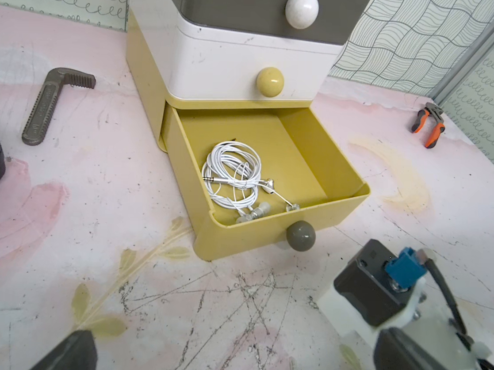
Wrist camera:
Where's the white knob located at (301, 6) relative to you, gripper frame, all three ways? Reply in plain English. -> The move that takes the tool tip to the white knob located at (301, 6), in its own frame, is 5.6 centimetres right, 9.5 centimetres up and 22.5 centimetres forward.
I need to know whether the grey knob located at (301, 231) is less than 40 centimetres from the hand's fingertips. Reply YES or NO. -> YES
